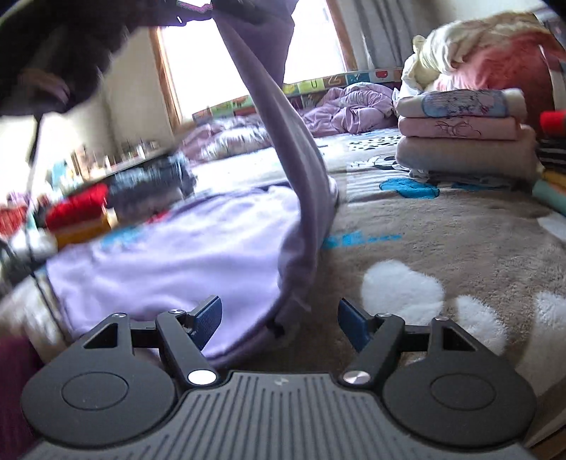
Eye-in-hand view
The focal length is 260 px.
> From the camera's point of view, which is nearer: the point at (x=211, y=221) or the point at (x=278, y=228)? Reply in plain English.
Comparing the point at (x=211, y=221) with the point at (x=278, y=228), the nearer to the camera is the point at (x=278, y=228).
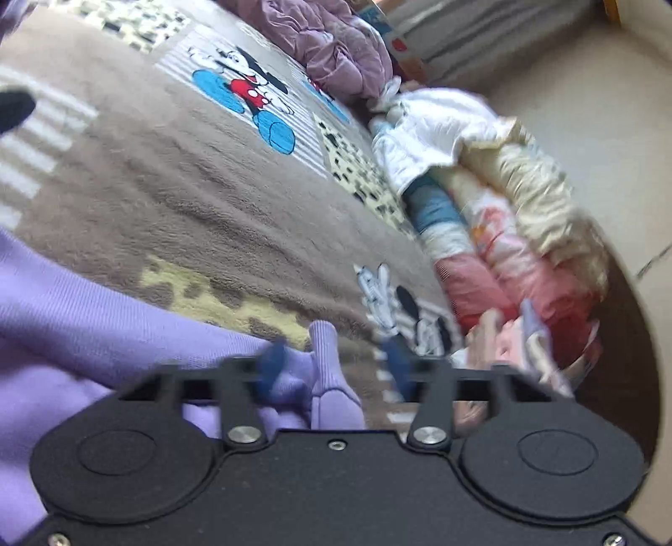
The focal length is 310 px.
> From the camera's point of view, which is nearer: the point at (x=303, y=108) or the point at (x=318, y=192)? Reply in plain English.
Comparing the point at (x=303, y=108) with the point at (x=318, y=192), the nearer to the camera is the point at (x=318, y=192).
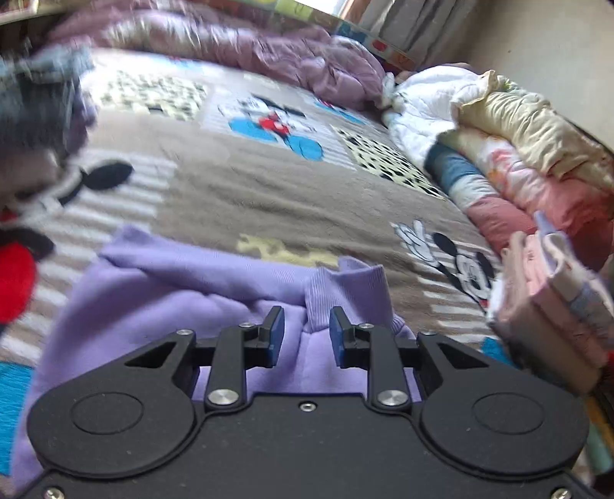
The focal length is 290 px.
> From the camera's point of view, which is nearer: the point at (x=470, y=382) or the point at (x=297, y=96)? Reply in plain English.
Comparing the point at (x=470, y=382) with the point at (x=297, y=96), the nearer to the camera is the point at (x=470, y=382).
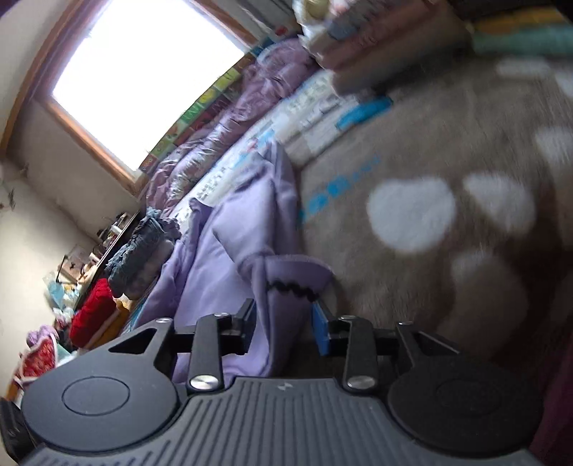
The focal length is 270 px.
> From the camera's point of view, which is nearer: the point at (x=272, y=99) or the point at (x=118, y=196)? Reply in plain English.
Comparing the point at (x=272, y=99) with the point at (x=118, y=196), the nearer to the camera is the point at (x=272, y=99).
